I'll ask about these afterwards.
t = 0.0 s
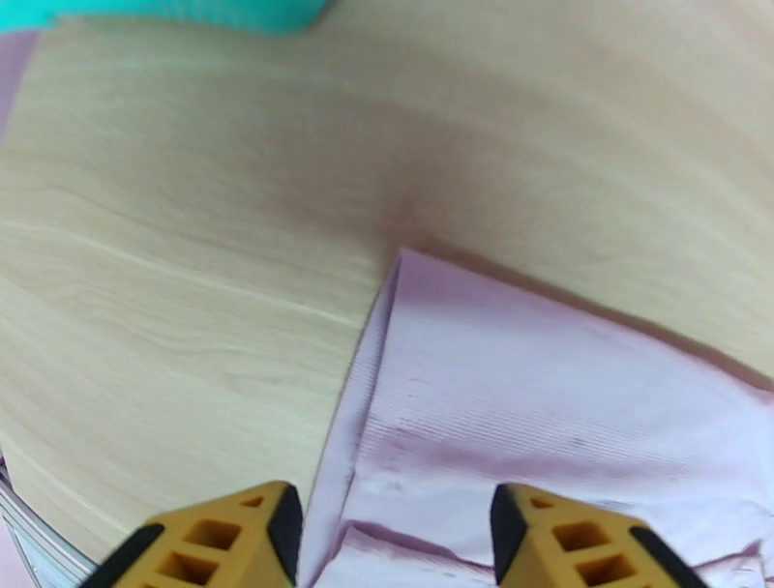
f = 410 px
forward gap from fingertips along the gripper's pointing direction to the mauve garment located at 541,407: 0.063 m
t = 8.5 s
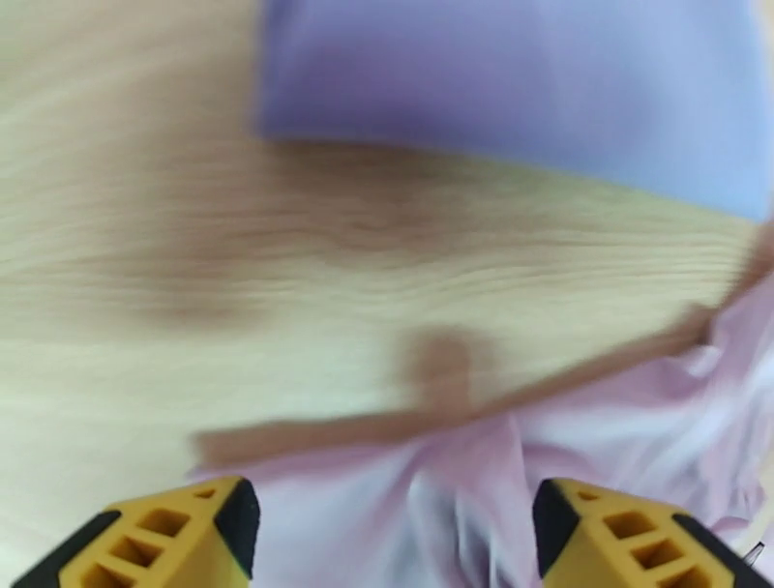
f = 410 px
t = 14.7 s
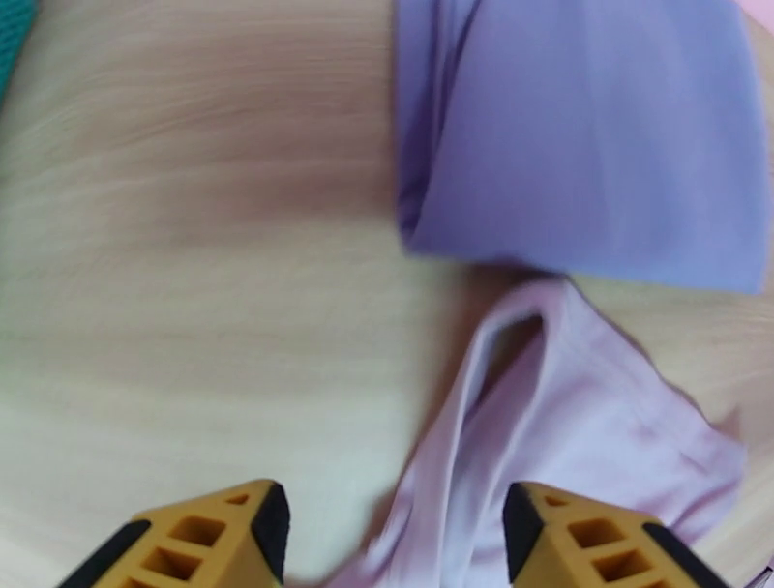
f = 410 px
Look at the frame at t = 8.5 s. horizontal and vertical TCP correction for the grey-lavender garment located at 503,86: Right 0.029 m, then up 0.092 m
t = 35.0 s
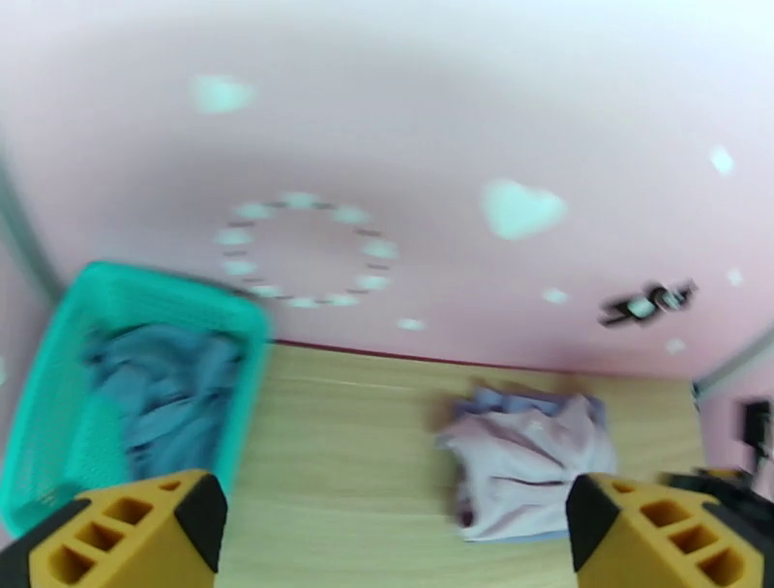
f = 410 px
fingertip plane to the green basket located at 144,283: 0.303 m
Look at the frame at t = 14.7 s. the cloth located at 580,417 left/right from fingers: Right 0.093 m
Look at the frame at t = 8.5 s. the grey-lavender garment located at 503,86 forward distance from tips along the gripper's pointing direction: 0.055 m
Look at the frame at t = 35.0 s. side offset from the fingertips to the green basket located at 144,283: Left 0.279 m
